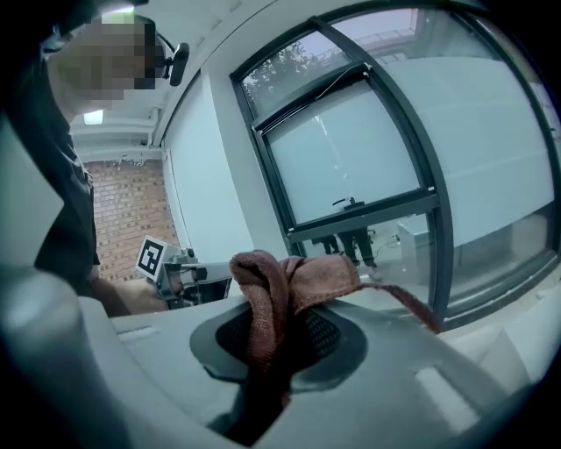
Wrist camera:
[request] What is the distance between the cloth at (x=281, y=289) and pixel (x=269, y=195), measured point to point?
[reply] Best guess: 33.6 inches.
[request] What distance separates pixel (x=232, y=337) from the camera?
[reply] Maybe 2.4 inches.
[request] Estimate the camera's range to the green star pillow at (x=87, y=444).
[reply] I don't see a green star pillow.
